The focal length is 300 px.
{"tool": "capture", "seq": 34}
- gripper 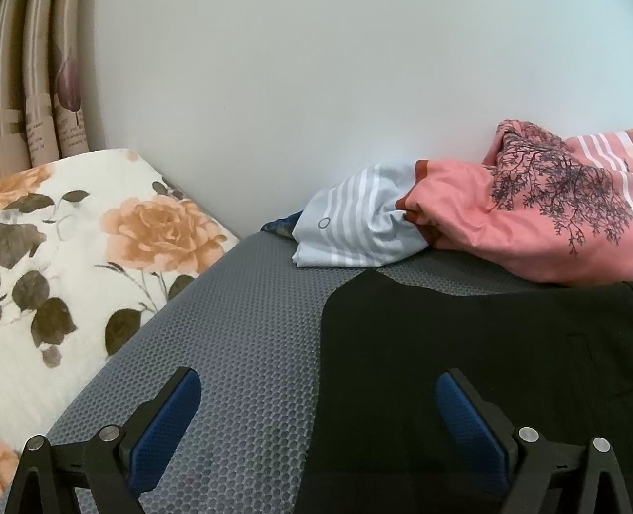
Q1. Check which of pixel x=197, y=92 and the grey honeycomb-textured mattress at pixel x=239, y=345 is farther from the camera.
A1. pixel x=197, y=92

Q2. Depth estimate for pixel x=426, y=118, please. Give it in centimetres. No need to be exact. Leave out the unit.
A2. 37

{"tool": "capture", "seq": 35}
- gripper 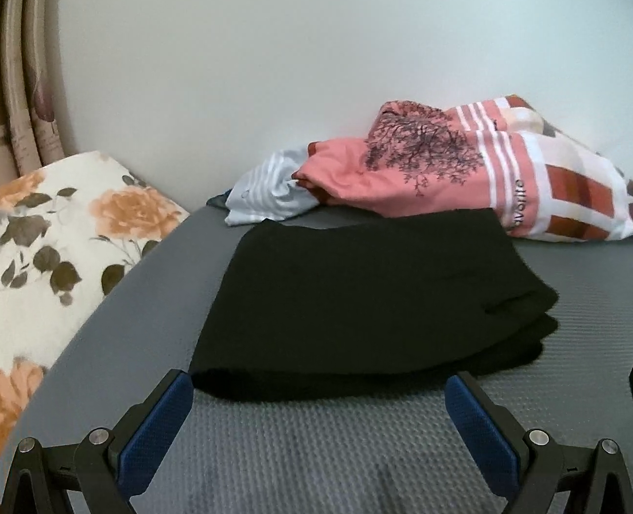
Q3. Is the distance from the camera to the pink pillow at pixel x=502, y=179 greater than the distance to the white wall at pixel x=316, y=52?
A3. No.

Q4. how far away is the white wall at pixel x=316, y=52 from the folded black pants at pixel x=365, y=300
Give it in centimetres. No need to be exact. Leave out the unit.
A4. 45

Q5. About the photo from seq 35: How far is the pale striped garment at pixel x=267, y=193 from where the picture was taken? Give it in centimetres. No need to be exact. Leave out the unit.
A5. 44

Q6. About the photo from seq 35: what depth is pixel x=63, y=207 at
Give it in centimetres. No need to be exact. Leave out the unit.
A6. 37

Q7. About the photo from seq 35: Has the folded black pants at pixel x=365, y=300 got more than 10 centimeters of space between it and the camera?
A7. Yes.

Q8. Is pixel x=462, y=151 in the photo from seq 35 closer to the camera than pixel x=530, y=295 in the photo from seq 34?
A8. No.

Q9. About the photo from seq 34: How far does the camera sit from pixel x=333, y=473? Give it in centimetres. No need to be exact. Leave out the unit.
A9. 11

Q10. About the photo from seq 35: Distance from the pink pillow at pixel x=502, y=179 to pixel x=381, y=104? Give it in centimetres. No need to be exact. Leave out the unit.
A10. 26

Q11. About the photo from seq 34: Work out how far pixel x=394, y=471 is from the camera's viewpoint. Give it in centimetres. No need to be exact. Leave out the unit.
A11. 10

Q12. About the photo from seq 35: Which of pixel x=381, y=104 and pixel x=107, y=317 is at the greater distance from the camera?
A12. pixel x=381, y=104

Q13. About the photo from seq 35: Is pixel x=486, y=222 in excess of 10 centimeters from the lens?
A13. Yes.

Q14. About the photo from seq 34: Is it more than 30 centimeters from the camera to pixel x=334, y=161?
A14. Yes.

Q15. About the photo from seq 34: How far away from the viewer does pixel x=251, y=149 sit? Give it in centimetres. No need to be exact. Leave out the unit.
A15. 47

